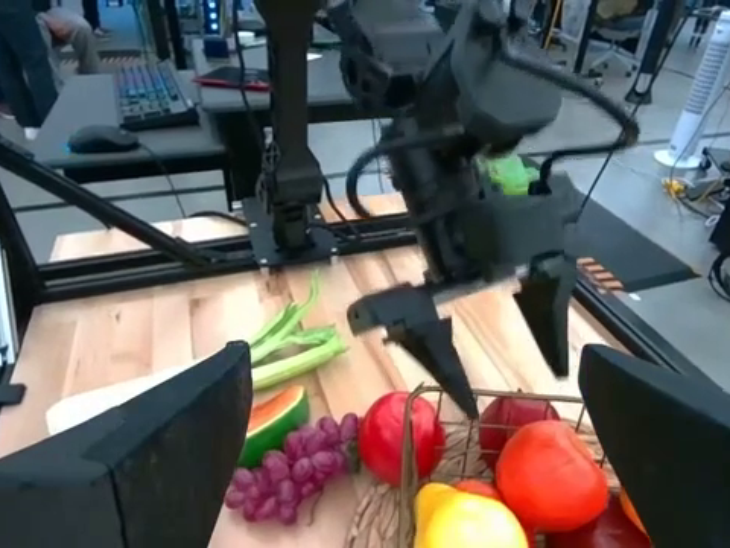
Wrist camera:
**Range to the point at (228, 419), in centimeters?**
9.0 centimeters

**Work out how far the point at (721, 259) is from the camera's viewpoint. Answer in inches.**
83.6 inches

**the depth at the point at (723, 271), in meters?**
2.158 meters

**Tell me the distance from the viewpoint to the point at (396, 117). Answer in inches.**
13.8 inches

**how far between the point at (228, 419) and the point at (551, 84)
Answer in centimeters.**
25.4 centimeters

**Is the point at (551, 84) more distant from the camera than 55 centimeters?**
no

